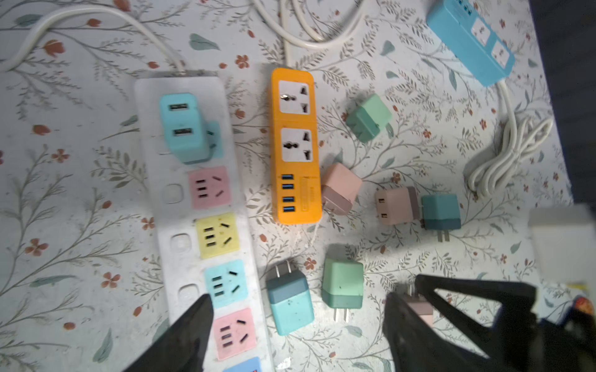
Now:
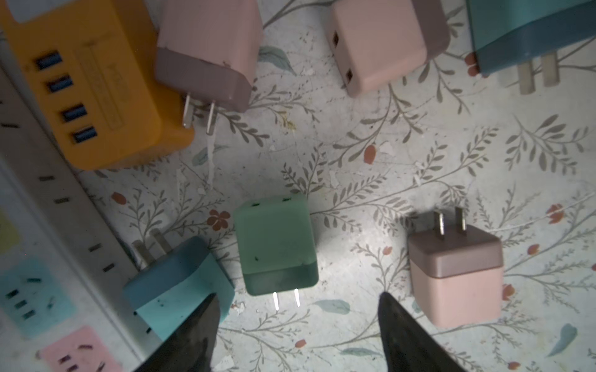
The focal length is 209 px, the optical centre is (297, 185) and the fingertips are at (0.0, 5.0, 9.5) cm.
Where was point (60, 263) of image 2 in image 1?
[251, 267]
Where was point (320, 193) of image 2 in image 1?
[361, 262]
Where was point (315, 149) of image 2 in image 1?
[361, 240]
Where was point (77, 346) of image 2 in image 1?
[236, 320]
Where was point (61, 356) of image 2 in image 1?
[224, 326]
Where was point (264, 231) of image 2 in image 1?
[345, 274]
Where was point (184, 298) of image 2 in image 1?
[301, 302]
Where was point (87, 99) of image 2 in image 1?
[296, 196]
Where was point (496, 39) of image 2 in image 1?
[431, 219]
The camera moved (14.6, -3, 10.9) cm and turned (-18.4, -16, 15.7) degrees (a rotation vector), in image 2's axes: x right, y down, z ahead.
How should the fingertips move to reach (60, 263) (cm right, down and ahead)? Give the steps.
In image 1: (251, 267)
Lens distortion: small
Without the rotation = (251, 267) rotated by (18.4, 16, -15.7) degrees = (324, 197)
Disparity in x = 324 - 60 = 264 px
Pixels from centre = 324 - 297 = 27 px
Depth = (focal length * move right - pixels from centre * move ahead) / disparity = (209 * 14.6 - 27 * 10.9) / 264 = (3051.4 - 294.3) / 264 = 2757.1 / 264 = 10.4 cm
Right of the camera ≈ -11.8 cm
Down from the camera ≈ 3.7 cm
Offset = (right, down, depth) - fingertips = (-11.8, 3.7, 10.4) - (0.0, 5.0, 9.5) = (-11.8, -1.3, 0.9) cm
Would closing now pinch that exact spot? no
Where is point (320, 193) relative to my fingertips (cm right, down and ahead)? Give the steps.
In image 1: (361, 262)
Lens distortion: small
Without the rotation = (361, 262) rotated by (18.4, 16, -15.7) degrees = (439, 168)
Disparity in x = 439 - 320 = 119 px
Pixels from centre = 439 - 297 = 142 px
Depth = (focal length * move right - pixels from centre * move ahead) / disparity = (209 * 14.6 - 142 * 10.9) / 119 = (3051.4 - 1547.8) / 119 = 1503.6 / 119 = 12.6 cm
Right of the camera = (x - centre x) * depth / focal length = (320 - 297) * 12.6 / 209 = 1.4 cm
Down from the camera = (y - centre y) * depth / focal length = (193 - 185) * 12.6 / 209 = 0.5 cm
Offset = (right, down, depth) - fingertips = (1.4, 0.5, 12.6) - (0.0, 5.0, 9.5) = (1.4, -4.5, 3.1) cm
Would closing now pinch that exact spot? no
